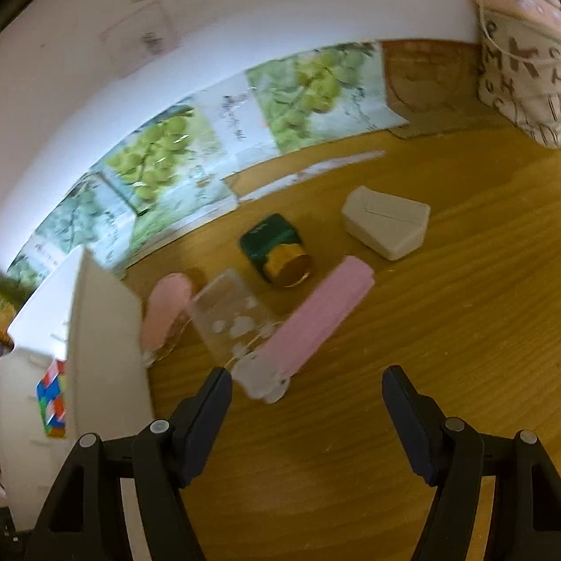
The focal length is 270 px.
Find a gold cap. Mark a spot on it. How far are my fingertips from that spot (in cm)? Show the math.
Where the fingertips would meet: pixel (310, 375), depth ≈ 12.9 cm
Gold cap: pixel (287, 265), depth ≈ 17.6 cm
Forward = object depth - fingertip depth = 17.6 - 12.9 = 4.7 cm
Right of the fingertips ≈ -1.4 cm
Down from the fingertips ≈ -5.9 cm
Straight-line distance = sqrt(forward^2 + right^2 + down^2) = sqrt(4.7^2 + (-1.4)^2 + (-5.9)^2) = 7.7 cm
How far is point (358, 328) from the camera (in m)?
0.175
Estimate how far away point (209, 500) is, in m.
0.143
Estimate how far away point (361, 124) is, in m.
0.275
